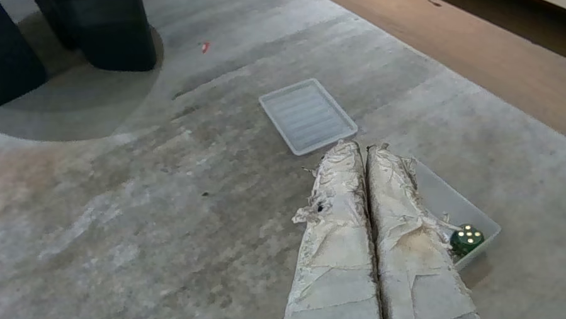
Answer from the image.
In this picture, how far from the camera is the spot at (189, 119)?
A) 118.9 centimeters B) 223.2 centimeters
A
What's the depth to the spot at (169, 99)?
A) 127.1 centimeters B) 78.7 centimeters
A
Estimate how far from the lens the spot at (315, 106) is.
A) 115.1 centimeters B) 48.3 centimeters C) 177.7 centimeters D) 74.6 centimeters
A
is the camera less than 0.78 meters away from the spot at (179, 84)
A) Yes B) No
B
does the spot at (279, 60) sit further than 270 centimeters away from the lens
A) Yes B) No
B
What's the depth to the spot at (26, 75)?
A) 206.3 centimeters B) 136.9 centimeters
B
